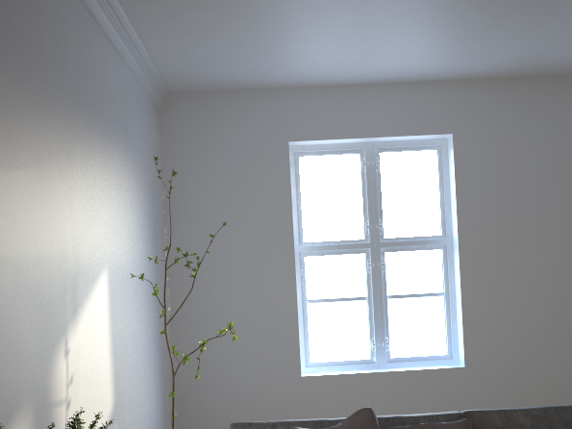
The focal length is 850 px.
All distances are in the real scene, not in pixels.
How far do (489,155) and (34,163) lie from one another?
409 centimetres

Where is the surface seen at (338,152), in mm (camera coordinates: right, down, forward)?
(400, -465, 6494)

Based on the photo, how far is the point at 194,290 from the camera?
6.17 meters

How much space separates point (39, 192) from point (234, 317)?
131 inches

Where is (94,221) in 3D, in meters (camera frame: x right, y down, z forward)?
(-0.85, 0.03, 3.83)

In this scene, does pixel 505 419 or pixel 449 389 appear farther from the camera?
pixel 449 389

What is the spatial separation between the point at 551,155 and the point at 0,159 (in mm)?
4651

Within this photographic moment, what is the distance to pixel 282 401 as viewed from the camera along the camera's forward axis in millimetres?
6117

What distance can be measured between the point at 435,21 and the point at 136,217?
202 centimetres

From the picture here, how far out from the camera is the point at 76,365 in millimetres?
3304

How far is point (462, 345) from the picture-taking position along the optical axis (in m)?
6.19

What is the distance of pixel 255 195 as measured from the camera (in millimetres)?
6237

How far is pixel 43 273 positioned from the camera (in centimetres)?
294

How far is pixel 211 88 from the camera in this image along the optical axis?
620 cm

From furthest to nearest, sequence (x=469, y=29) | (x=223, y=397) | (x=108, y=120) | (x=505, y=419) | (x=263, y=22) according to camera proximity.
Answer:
(x=223, y=397) → (x=469, y=29) → (x=263, y=22) → (x=108, y=120) → (x=505, y=419)

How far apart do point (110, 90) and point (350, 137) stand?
2291 mm

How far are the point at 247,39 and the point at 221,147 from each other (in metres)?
1.37

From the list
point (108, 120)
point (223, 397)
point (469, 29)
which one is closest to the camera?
point (108, 120)

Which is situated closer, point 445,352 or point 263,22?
point 263,22

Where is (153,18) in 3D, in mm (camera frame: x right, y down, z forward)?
(-688, -1010, 4554)

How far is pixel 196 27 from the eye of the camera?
4.74 m

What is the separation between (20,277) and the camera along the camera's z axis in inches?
105

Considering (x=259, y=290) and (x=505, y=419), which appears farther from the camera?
(x=259, y=290)
